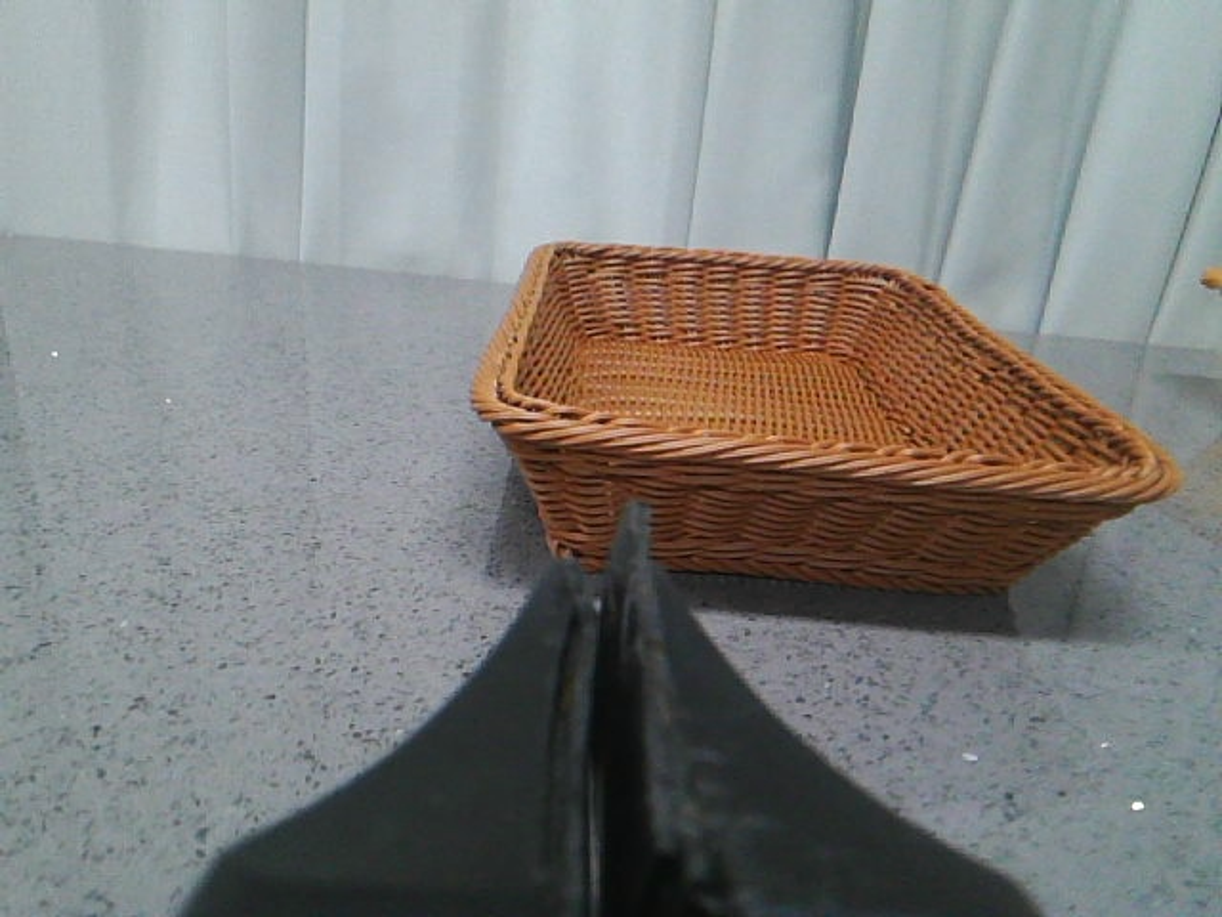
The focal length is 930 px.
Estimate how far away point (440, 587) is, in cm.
32.5
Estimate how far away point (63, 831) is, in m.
0.213
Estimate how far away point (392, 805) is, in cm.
6.2
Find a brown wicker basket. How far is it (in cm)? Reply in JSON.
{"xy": [812, 419], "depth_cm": 49.5}
